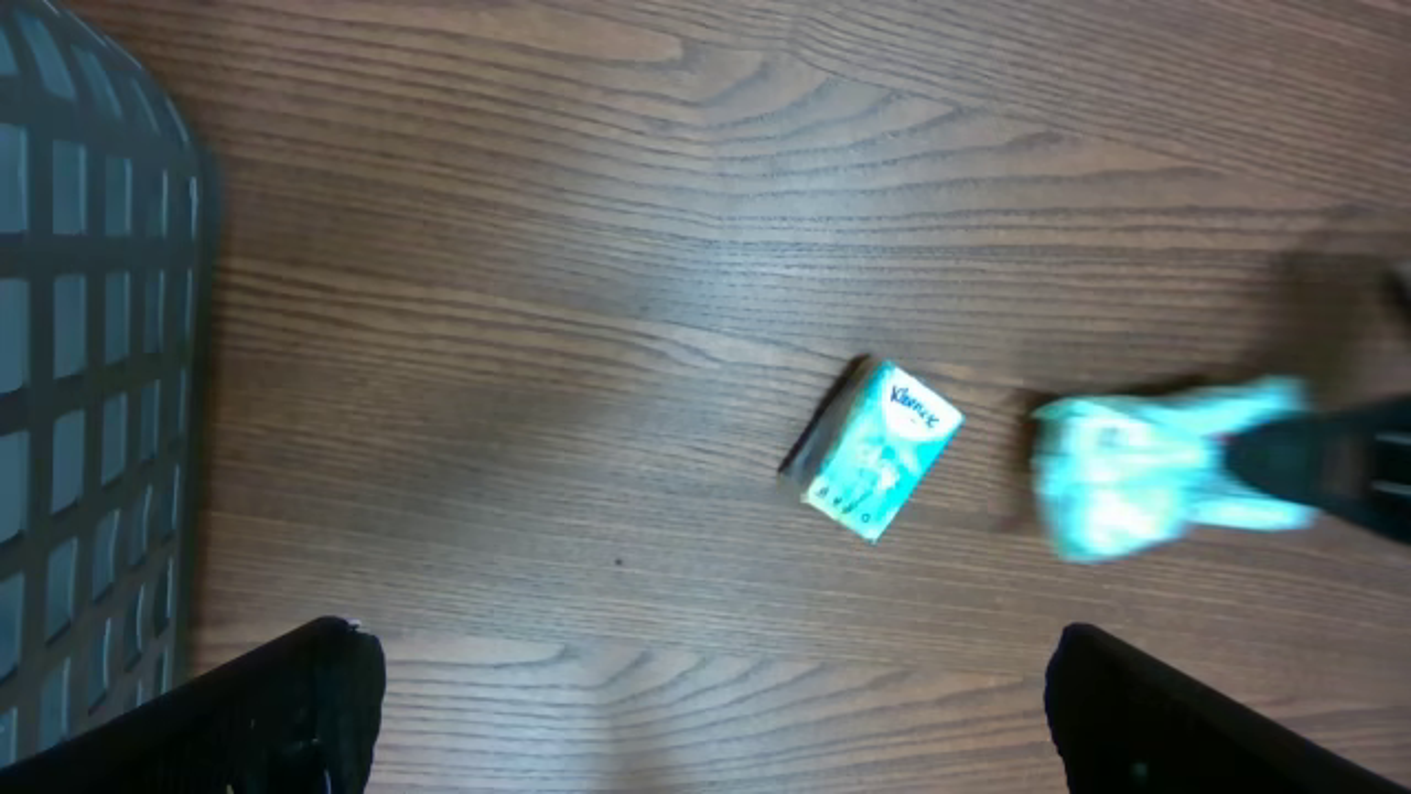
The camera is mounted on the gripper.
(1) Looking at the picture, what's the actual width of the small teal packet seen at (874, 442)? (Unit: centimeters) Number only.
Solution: 5.4
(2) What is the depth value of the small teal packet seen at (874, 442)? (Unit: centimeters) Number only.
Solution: 32.4
